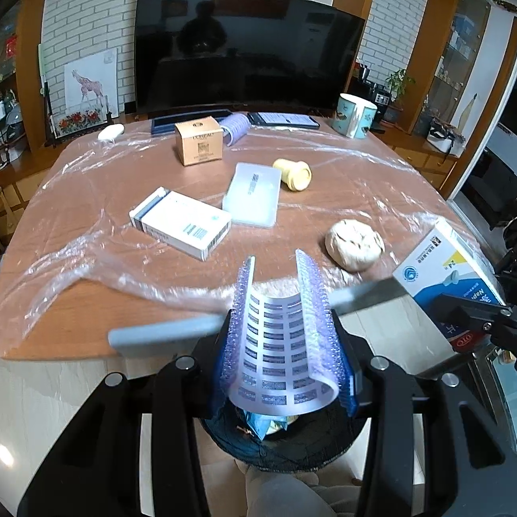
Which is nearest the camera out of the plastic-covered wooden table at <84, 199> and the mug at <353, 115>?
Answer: The plastic-covered wooden table
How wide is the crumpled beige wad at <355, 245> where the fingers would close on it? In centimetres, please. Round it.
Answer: Approximately 5 centimetres
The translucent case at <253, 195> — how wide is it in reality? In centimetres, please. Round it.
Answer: Approximately 5 centimetres
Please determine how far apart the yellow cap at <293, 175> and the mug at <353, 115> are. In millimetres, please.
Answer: Approximately 275 millimetres
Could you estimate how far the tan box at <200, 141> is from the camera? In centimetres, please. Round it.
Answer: Approximately 28 centimetres
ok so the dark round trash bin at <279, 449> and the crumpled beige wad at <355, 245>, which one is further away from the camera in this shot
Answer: The dark round trash bin
